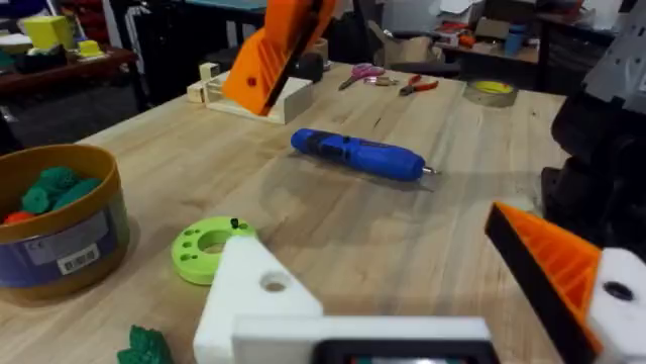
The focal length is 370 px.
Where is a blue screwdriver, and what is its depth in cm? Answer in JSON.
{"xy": [382, 160], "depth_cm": 50.9}
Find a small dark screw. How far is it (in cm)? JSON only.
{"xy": [616, 288], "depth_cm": 11.8}
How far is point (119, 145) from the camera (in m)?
0.600
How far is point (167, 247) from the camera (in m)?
0.406
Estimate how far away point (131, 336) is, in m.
0.284
